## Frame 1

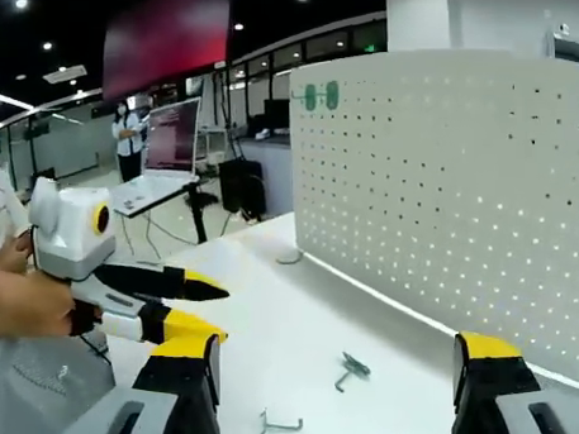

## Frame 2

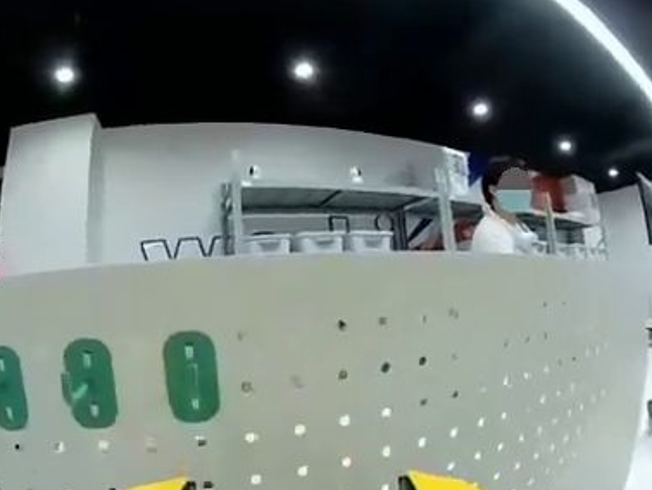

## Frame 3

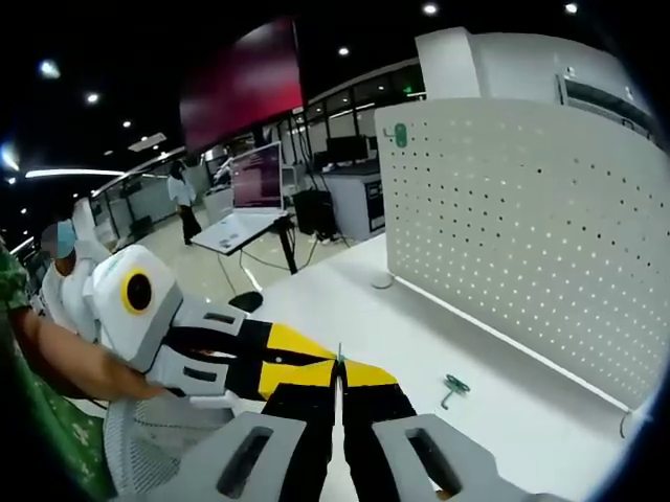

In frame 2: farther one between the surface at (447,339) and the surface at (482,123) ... The surface at (482,123).
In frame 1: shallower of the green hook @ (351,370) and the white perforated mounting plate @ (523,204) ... The white perforated mounting plate.
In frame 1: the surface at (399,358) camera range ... 28.9 cm.
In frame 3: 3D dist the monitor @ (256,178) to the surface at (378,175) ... 173.8 cm.
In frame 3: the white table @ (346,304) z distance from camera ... 45.9 cm.
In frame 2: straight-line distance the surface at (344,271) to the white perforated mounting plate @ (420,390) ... 8.5 cm.
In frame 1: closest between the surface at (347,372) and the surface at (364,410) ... The surface at (364,410).
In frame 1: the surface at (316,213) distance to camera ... 48.5 cm.
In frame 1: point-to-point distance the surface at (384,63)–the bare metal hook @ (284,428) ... 44.4 cm.
